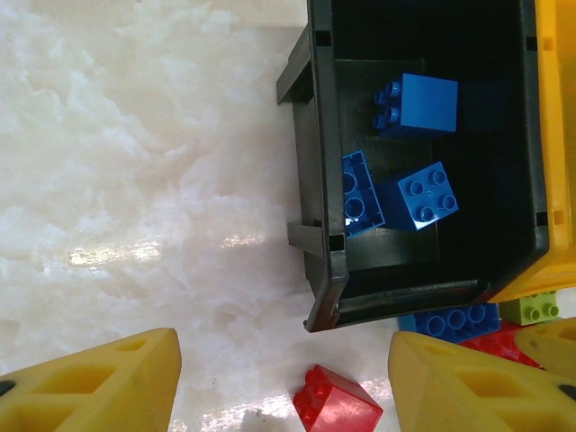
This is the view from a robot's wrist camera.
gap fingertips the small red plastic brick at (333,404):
13.8 cm
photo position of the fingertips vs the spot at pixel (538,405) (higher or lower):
higher
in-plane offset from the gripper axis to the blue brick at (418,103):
right: 8.1 cm, up: 4.1 cm
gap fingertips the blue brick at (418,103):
17.9 cm
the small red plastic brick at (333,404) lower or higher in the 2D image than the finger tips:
lower
